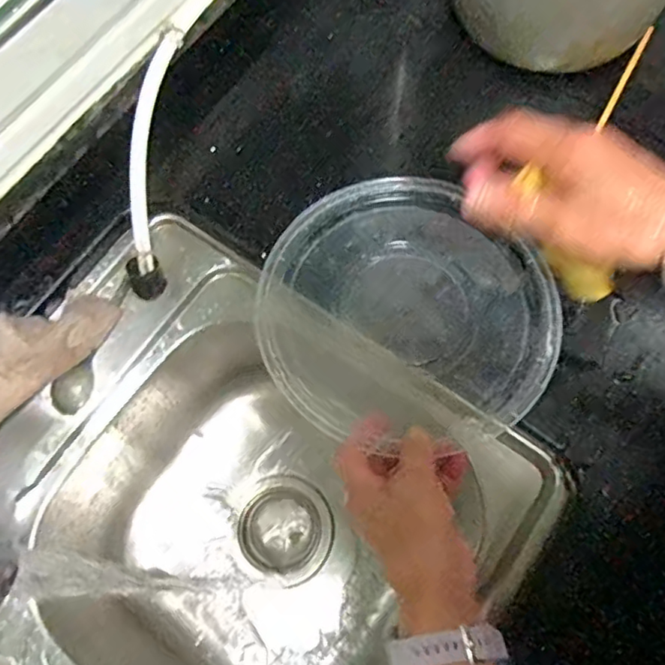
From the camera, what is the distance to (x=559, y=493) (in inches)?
17.26

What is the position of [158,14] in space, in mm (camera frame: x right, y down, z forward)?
(-148, -271, 498)

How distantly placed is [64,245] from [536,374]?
400 millimetres

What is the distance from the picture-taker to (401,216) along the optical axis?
19.44 inches

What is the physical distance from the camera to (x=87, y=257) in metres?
0.505

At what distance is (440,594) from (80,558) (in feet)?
1.118

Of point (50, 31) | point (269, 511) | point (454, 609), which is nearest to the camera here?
point (454, 609)

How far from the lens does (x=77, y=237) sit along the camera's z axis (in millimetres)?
499

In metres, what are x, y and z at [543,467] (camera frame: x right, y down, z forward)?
(0.163, 0.104, 0.451)

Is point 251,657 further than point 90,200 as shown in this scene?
Yes

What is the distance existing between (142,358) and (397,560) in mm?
278

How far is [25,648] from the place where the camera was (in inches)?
16.75

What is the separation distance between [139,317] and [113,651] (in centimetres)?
27.1

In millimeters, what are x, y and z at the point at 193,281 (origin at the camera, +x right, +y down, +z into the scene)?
(-121, -44, 505)

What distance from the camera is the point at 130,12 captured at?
487 mm

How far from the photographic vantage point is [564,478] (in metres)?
0.442

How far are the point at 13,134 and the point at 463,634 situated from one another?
482mm

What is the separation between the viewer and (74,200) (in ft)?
1.627

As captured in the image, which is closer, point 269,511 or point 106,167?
point 106,167

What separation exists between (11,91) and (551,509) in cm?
52.6

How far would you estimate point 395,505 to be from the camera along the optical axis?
369 millimetres

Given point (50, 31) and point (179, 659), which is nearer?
point (50, 31)

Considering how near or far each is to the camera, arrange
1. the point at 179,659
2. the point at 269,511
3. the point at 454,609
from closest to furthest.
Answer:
the point at 454,609 < the point at 179,659 < the point at 269,511
